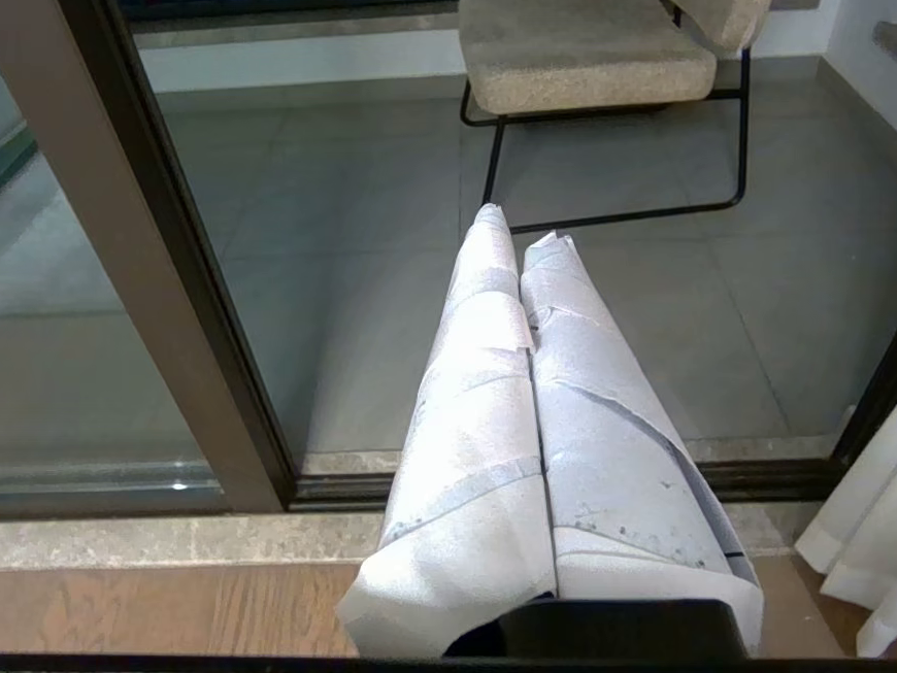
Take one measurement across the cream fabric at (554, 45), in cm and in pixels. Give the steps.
Physical size ≈ 52.6 cm
Opposite edges: (462, 52), (689, 36)
Size in the image = √((689 − 462)² + (52 − 36)²) = 228 px
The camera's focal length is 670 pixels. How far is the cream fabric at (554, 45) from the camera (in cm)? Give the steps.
Depth = focal length × physical size ÷ size in the image = 670 × 52.6 ÷ 228 = 154.6 cm
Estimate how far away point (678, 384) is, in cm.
131.8
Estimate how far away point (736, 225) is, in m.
1.656
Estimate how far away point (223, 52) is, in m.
2.191
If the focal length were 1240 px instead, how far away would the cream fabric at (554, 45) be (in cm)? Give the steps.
Depth = focal length × physical size ÷ size in the image = 1240 × 52.6 ÷ 228 = 286.1 cm
